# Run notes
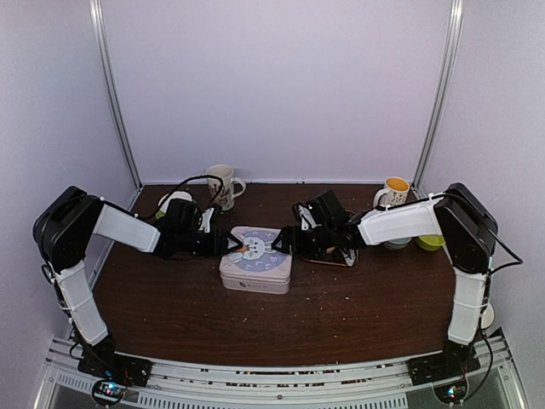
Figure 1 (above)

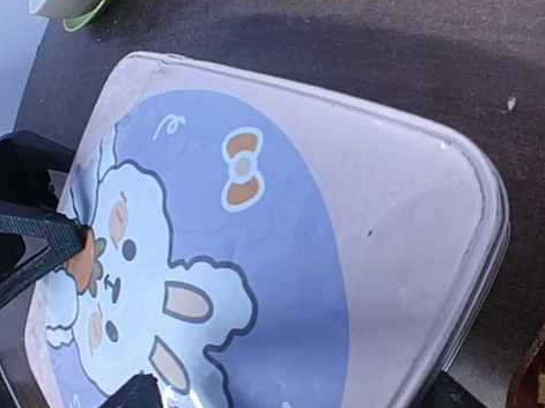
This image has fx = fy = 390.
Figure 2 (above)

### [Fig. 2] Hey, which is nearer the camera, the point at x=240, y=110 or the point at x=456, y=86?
The point at x=240, y=110.

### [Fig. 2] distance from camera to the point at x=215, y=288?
100 mm.

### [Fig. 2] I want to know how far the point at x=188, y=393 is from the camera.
100 mm.

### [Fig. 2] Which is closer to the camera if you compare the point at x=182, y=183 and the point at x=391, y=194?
The point at x=391, y=194.

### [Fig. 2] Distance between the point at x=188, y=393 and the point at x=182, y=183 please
64 mm.

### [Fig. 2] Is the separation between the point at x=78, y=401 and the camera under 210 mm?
Yes.

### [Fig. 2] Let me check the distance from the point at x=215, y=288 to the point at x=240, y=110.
50 mm.

